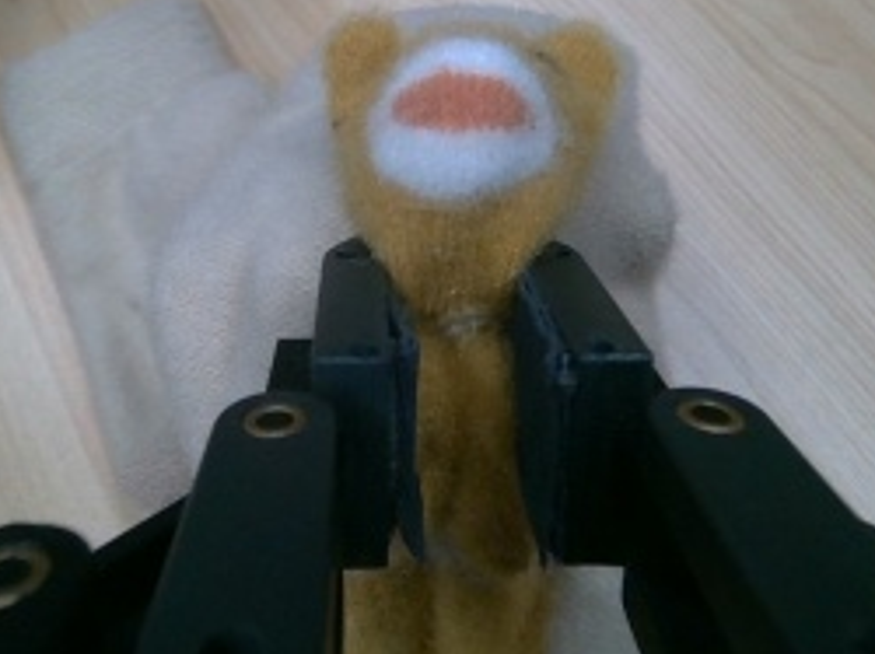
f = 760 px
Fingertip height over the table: 121 mm.
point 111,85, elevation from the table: 18 mm.
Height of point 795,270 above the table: 0 mm.
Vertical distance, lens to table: 229 mm.
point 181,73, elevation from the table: 20 mm.
